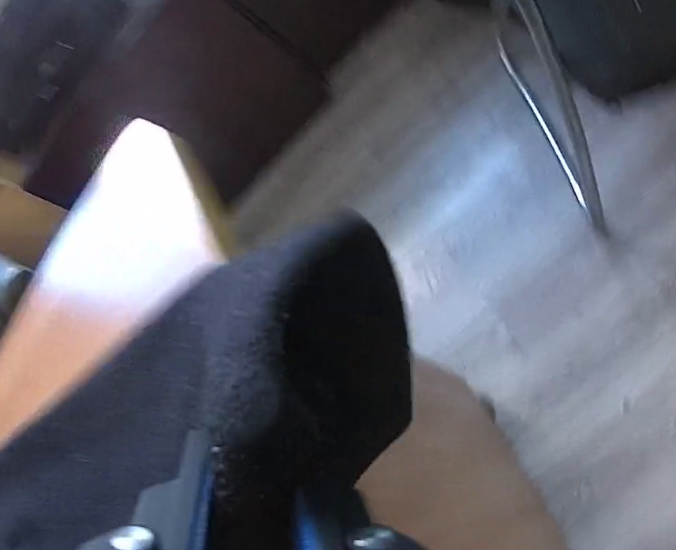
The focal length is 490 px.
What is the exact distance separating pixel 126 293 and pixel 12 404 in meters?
0.19

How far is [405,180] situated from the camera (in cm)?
107.5

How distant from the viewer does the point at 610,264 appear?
740 mm

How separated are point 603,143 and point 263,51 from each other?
830 mm

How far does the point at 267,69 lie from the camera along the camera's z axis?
3.891ft

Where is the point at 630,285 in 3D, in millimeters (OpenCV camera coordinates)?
(494, 5, 705)

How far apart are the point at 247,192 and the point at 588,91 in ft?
3.16

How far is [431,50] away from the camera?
1.16 meters

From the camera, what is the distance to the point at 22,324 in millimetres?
375

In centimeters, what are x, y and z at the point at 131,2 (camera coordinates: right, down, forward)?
(-50.9, -74.5, 106.1)

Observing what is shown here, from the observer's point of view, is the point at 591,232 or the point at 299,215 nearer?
the point at 591,232

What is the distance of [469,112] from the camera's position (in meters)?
1.03

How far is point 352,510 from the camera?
83 millimetres

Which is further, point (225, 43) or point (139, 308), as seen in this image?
point (225, 43)

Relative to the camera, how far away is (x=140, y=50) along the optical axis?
3.254ft

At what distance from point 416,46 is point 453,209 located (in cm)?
52.9

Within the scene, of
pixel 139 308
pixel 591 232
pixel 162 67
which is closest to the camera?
pixel 139 308
